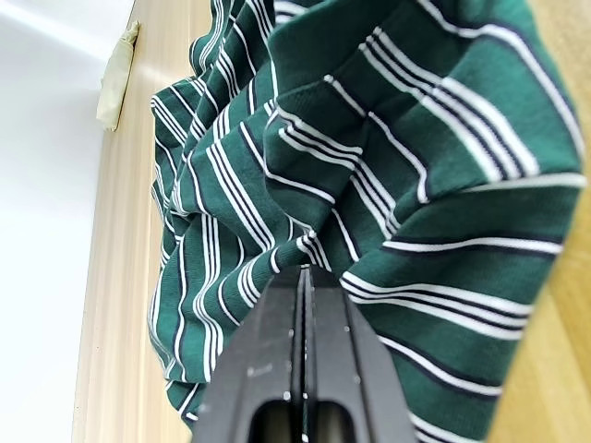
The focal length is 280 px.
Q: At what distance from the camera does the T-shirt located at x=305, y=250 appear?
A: 0.110 m.
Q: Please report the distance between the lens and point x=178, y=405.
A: 0.177 m.
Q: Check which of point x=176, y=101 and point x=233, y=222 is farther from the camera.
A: Point x=176, y=101.
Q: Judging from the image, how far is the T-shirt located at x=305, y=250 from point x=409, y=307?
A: 0.043 m.
